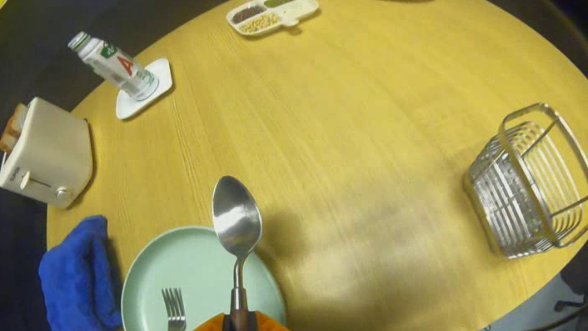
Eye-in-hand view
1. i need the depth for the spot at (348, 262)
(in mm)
218 millimetres.
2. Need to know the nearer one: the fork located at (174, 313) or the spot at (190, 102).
The fork located at (174, 313).
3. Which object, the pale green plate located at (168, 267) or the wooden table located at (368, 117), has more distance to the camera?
The wooden table.
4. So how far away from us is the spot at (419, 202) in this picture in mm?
227 millimetres.
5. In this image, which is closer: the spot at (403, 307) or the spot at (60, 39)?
The spot at (403, 307).
